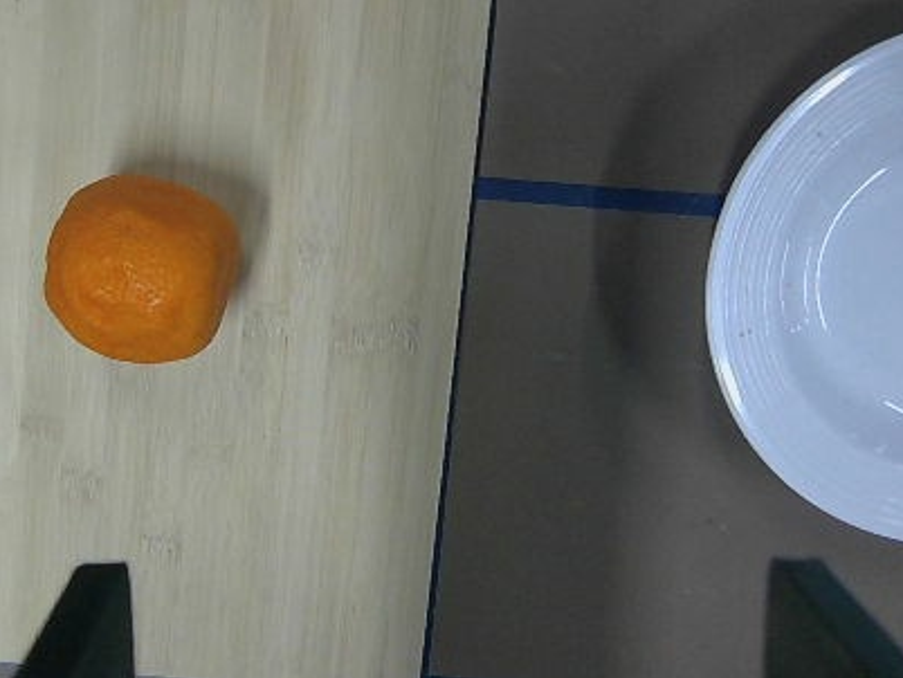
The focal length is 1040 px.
I'm curious how wide the orange is. (in m) No need to be exact.

0.07 meters

Distance of the orange from the lens? (in m) No need to be exact.

0.39 meters

Guess how far the plate at column 888, row 272 is from the lens. (in m) No need to be exact.

0.45 meters

